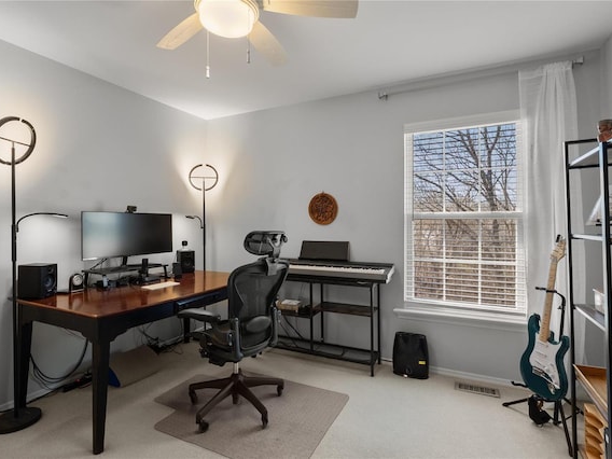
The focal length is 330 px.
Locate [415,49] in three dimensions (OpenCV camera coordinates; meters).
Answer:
(0.80, -1.33, 2.43)

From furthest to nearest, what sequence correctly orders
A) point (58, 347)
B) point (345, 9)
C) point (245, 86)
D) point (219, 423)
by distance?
point (245, 86) > point (58, 347) > point (219, 423) > point (345, 9)

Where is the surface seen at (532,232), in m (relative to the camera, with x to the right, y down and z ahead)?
(1.72, 0.02, 2.52)

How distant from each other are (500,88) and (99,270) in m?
3.57

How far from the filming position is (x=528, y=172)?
255 centimetres

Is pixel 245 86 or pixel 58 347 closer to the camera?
pixel 58 347

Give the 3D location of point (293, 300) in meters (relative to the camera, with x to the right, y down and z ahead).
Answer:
(-0.13, 0.74, 3.41)

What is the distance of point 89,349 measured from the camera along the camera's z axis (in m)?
2.82

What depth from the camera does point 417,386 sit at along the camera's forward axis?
2.66 meters

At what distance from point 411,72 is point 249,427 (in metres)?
2.99

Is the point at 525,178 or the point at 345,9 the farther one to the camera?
the point at 525,178

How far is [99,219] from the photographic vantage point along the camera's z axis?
2.62m

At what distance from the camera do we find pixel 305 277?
302cm

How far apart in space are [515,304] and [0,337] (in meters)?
3.91

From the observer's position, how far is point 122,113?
3.06 m

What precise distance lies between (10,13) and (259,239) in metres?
2.08

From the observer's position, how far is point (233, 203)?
154 inches

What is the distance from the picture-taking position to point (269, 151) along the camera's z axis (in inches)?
146

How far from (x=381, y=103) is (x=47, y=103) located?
283 centimetres

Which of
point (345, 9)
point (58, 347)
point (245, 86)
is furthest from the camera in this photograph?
point (245, 86)

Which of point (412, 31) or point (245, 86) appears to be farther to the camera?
point (245, 86)

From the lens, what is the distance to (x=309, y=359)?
315 cm

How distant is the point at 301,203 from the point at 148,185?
5.22 feet
